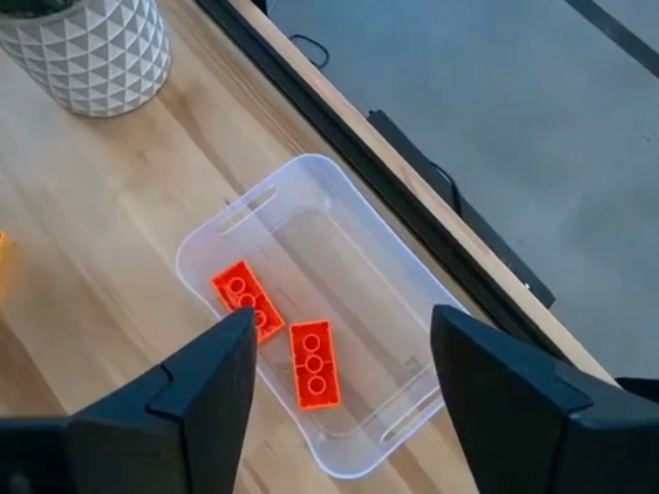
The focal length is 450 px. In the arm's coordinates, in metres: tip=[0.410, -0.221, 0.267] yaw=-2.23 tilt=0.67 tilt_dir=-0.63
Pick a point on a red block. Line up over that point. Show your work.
Red block: at (315, 369)
Spot straight below the gripper: (328, 368)
Gap right in the image ≈ -0.010 m
Gap up in the image ≈ 0.000 m
Image right, in the arm's axes = (cos(yaw), sin(yaw)) = (cos(-2.23), sin(-2.23)) = (-0.612, -0.790)
Image up, in the arm's axes = (-sin(yaw), cos(yaw)) = (0.790, -0.612)
Move = gap right · image right + gap up · image up = -0.010 · (-0.612, -0.790) + 0.000 · (0.790, -0.612) = (0.006, 0.008) m
Target = tip + move = (0.410, -0.221) + (0.006, 0.008) = (0.416, -0.213) m
Distance to move = √(0.006² + 0.008²) = 0.010 m
Already lined up (within 0.02 m)? 0.010 < 0.02, so yes
